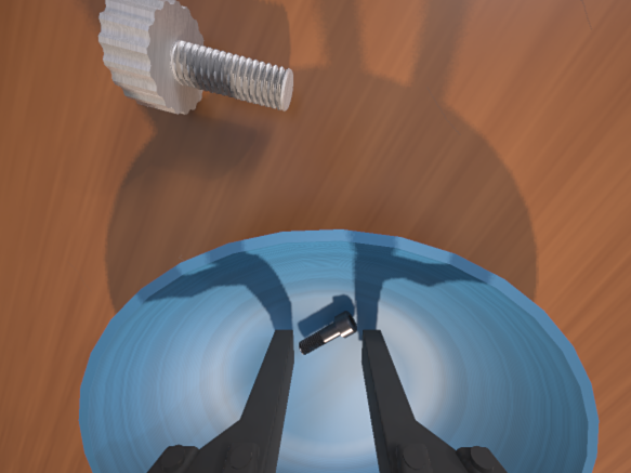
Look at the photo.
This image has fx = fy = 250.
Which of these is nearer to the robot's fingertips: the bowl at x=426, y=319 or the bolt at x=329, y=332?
bolt
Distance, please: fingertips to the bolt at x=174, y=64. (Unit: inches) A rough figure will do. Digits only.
4
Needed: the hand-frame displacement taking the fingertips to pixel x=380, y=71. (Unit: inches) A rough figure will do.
right: 1, up: 4, forward: 0
